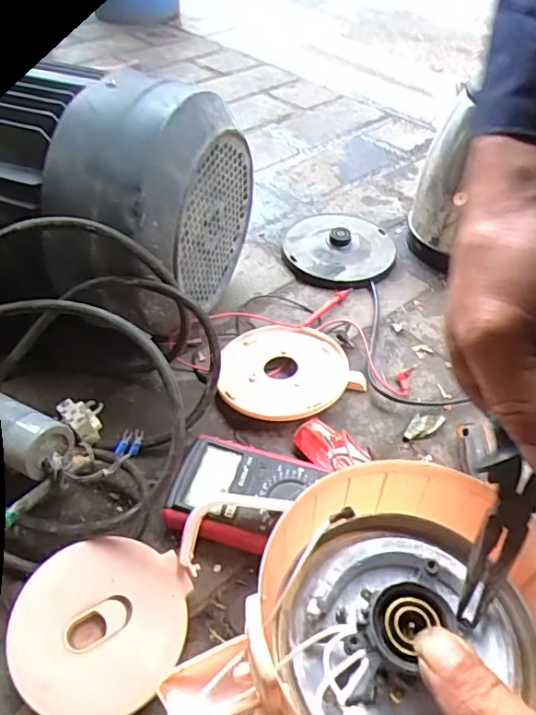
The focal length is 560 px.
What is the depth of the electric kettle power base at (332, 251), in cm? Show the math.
Edges: (281, 251), (396, 251)
Actual size ≈ 15.0 cm
Size in the image = 396 - 281 = 115 px
Depth = focal length * actual size / size in the image = 560 * 15.0 / 115 = 73.0 cm
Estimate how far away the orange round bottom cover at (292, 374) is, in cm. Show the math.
Edges: (219, 373), (367, 385)
Actual size ≈ 15.6 cm
Size in the image = sqrt((367 - 219)^2 + (385 - 373)^2) = 148 px
Depth = focal length * actual size / size in the image = 560 * 15.6 / 148 = 59.0 cm
